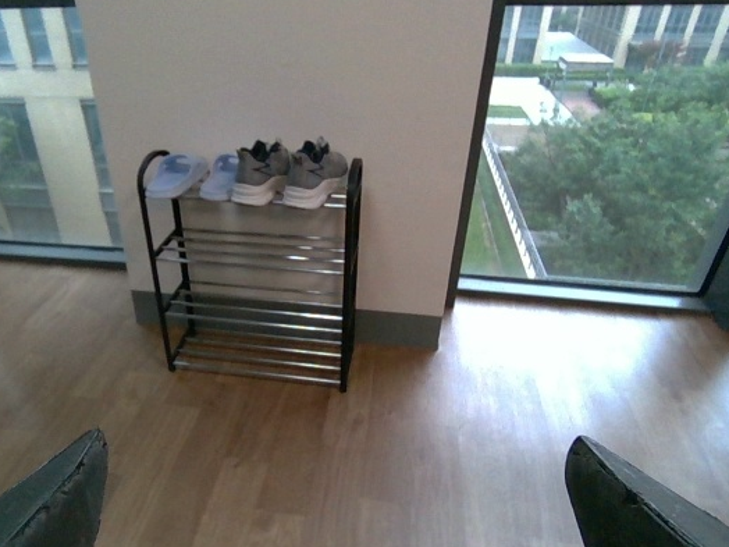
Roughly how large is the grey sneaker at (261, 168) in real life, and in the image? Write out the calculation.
Actual size ≈ 12.5 cm
Endpoints: (256, 204), (266, 145)
Size in pixels = √((266 - 256)² + (204 - 145)²) = 60 px
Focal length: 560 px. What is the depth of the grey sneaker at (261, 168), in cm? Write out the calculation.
Distance from the camera = focal length × actual size / size in pixels = 560 × 12.5 / 60 = 116.7 cm
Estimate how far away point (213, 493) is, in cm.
112.2
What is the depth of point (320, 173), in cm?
109.8
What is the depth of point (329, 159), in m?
1.131
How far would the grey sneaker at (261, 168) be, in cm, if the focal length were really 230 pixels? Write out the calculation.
Distance from the camera = focal length × actual size / size in pixels = 230 × 12.5 / 60 = 47.9 cm
